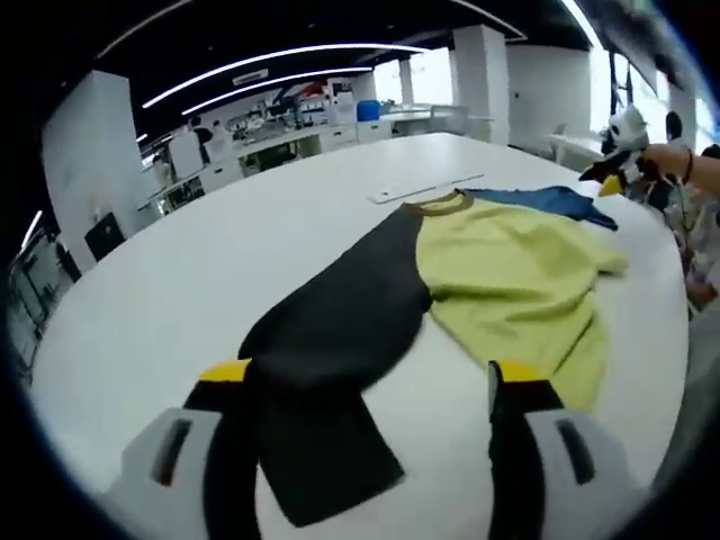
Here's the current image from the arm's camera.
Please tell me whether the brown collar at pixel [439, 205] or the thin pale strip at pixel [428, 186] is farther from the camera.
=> The thin pale strip.
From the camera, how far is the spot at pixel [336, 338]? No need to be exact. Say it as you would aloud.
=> One hundred ninety-six millimetres.
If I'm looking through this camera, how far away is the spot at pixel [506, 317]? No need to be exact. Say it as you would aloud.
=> One hundred ninety millimetres.
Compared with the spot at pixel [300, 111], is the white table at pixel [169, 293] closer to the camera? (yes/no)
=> Yes.
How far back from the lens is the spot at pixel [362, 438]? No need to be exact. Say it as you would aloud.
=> One hundred thirty millimetres.
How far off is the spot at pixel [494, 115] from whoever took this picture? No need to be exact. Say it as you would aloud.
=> Three thousand one hundred eighty-five millimetres.
